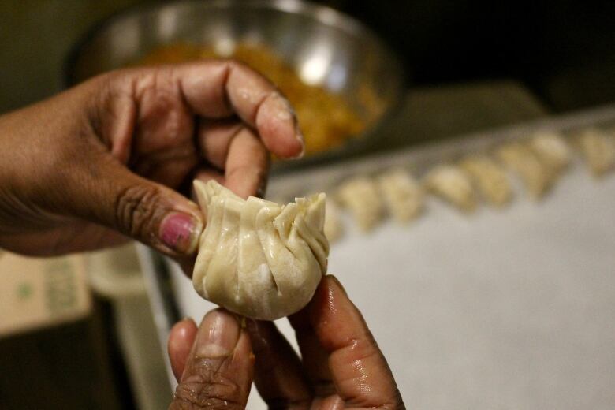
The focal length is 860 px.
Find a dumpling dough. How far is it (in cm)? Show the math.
Position in the image: (259, 251)
Edge pixels: (203, 231), (322, 275)
Span in pixels = √((322 - 203)² + (275 - 231)²) = 127 px
True span ≈ 4.8 cm
Distance = focal length × true span / span in pixels = 860 × 4.8 / 127 = 32.5 cm
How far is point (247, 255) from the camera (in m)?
0.33
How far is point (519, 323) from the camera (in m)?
0.47
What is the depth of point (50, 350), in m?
0.44
